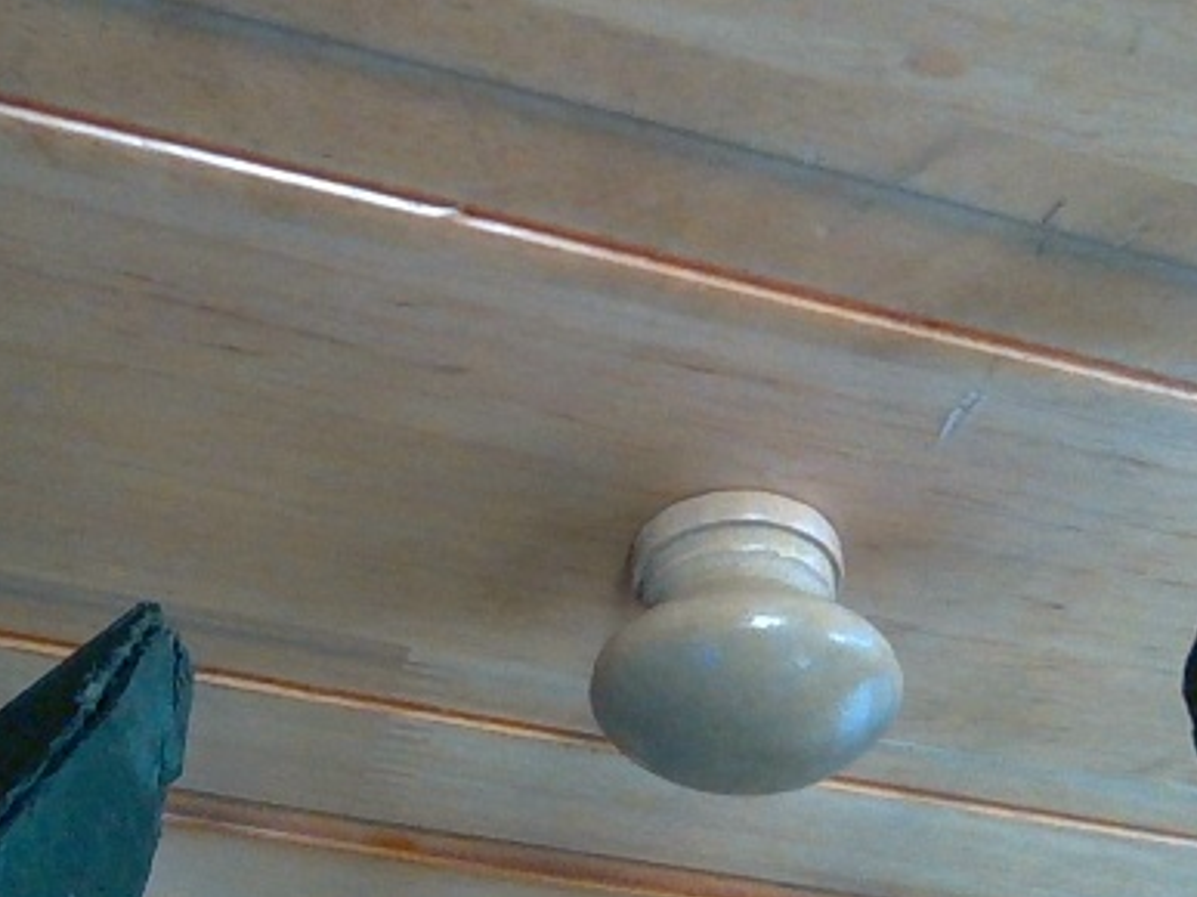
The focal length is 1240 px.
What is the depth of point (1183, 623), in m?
0.12
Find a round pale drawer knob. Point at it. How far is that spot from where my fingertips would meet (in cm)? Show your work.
Where the fingertips would meet: at (655, 634), depth ≈ 10.0 cm
Round pale drawer knob: at (746, 685), depth ≈ 9.5 cm
Forward = object depth - fingertip depth = 9.5 - 10.0 = -0.5 cm
Right of the fingertips ≈ 0.7 cm
Down from the fingertips ≈ 0.3 cm
Total distance = √(forward² + right² + down²) = √((-0.5)² + 0.7² + 0.3²) = 0.9 cm
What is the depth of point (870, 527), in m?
0.11
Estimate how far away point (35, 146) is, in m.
0.08
